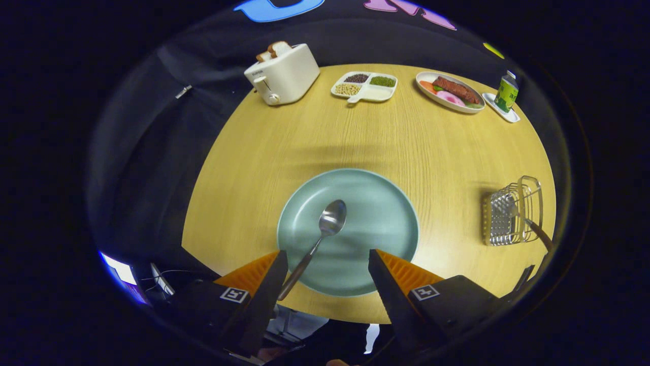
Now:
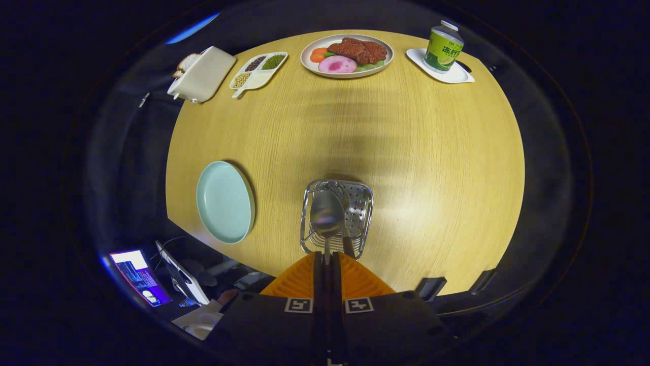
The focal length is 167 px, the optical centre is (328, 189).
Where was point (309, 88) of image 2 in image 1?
[437, 113]
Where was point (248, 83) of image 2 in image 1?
[362, 94]
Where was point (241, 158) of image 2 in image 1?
[376, 170]
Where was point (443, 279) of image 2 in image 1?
out of view
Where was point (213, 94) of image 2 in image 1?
[299, 97]
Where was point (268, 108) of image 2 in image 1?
[402, 123]
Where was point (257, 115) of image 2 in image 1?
[388, 127]
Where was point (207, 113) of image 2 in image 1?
[292, 117]
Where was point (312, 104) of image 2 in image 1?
[448, 129]
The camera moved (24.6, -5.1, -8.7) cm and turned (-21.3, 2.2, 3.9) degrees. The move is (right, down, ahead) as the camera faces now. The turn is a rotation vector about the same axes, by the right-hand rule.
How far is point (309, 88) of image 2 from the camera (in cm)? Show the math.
Match in image 1: (437, 113)
Lens distortion: too large to triangulate
Depth ≈ 27.3 cm
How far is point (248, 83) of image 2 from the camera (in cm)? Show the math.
Match in image 1: (362, 94)
Lens distortion: too large to triangulate
Depth ≈ 29.4 cm
